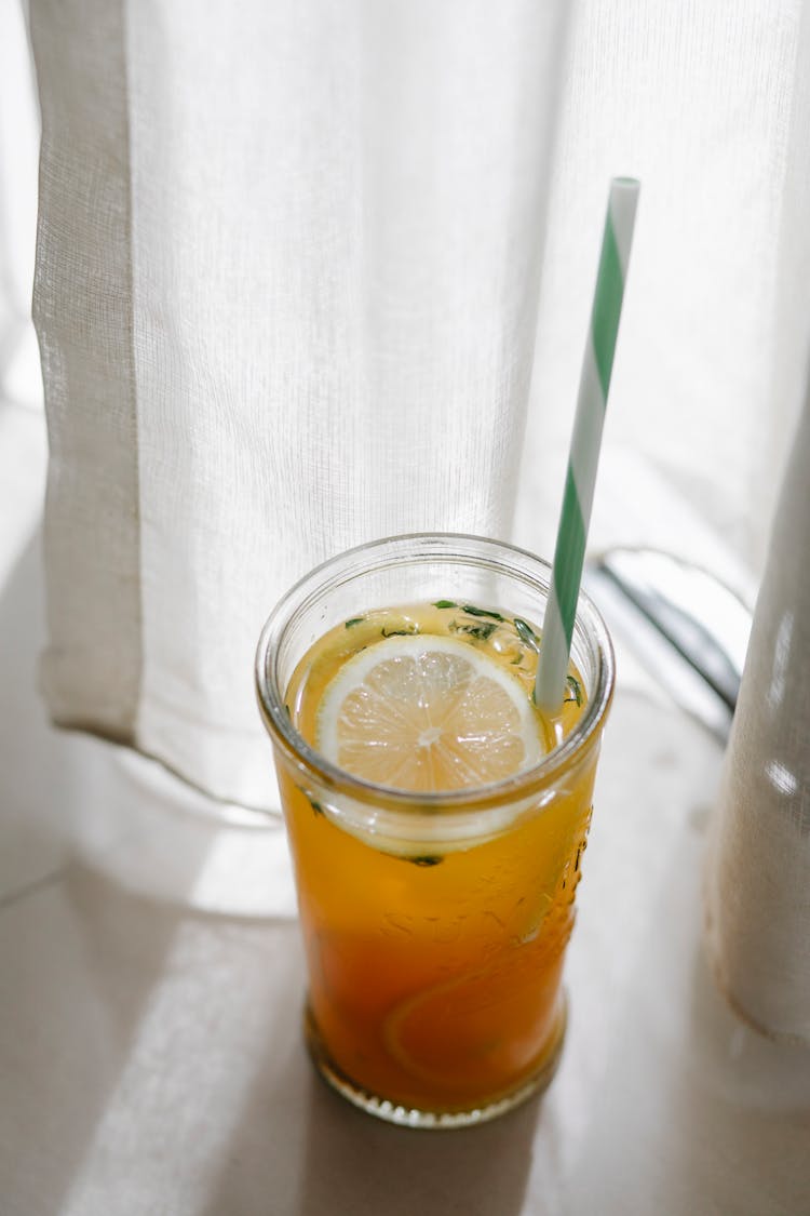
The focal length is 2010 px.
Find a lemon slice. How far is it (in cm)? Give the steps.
Location: (428, 716)
Opposite edges: (319, 708), (537, 727)
Apparent size = sqrt((537 - 319)**2 + (727 - 708)**2) = 219 px
True size ~ 5.2 cm
Depth = focal length * true size / apparent size = 2010 * 5.2 / 219 = 47.7 cm
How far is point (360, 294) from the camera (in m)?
0.484
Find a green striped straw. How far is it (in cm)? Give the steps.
Location: (585, 444)
Opposite edges: (545, 710), (625, 177)
Apparent size = sqrt((625 - 545)**2 + (710 - 177)**2) = 539 px
True size ~ 11.4 cm
Depth = focal length * true size / apparent size = 2010 * 11.4 / 539 = 42.5 cm
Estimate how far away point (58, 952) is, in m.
0.557
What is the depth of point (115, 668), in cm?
57.7
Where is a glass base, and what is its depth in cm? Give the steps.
Location: (445, 1114)
Opposite edges: (331, 1085), (547, 1085)
Apparent size = 547 - 331 = 216 px
True size ~ 5.6 cm
Depth = focal length * true size / apparent size = 2010 * 5.6 / 216 = 52.1 cm
